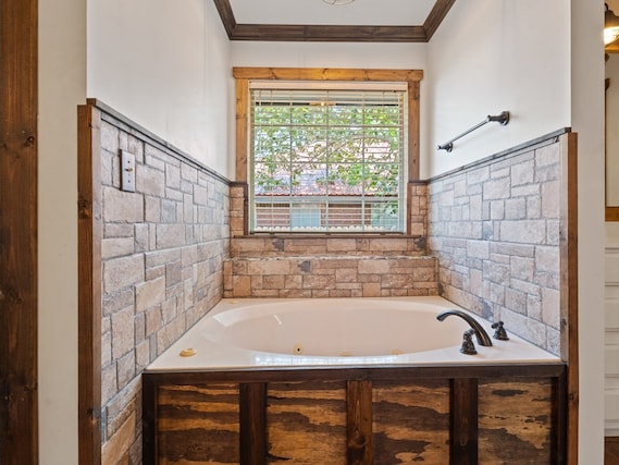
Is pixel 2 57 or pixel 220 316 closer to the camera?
pixel 2 57

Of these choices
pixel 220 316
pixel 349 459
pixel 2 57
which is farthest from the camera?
pixel 220 316

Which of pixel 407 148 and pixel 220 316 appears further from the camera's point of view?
pixel 407 148

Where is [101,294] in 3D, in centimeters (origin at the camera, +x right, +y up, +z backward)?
(-60, -18, -93)

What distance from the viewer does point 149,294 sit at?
48.1 inches

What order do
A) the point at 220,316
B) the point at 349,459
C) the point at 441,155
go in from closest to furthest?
the point at 349,459
the point at 220,316
the point at 441,155

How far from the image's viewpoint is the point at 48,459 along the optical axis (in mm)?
901

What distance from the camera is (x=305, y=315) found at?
2149 millimetres

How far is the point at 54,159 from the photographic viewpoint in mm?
892

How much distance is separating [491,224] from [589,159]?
0.56m

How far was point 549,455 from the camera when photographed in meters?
1.24

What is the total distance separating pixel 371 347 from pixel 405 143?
1603 millimetres

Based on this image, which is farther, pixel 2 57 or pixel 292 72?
pixel 292 72

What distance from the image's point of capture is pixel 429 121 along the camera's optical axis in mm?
2521

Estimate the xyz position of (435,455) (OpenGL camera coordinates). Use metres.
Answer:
(0.47, -0.84, -1.20)

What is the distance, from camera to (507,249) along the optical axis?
5.18 ft

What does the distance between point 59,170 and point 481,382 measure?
5.19 feet

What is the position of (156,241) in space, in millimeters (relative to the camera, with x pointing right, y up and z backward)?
(-607, -34, -1275)

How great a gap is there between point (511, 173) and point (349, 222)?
1249mm

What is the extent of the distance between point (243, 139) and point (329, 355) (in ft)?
5.63

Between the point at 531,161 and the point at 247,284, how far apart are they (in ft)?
6.08

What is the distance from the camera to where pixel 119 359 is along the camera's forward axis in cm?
102
